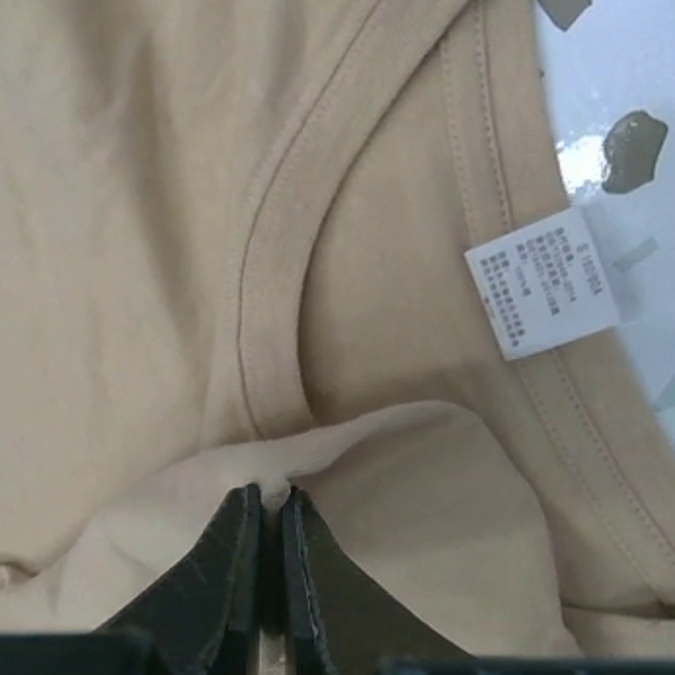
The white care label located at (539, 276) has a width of 3 cm.
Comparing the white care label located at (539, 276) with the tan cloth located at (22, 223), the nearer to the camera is the white care label.
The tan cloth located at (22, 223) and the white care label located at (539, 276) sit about 17 cm from each other.
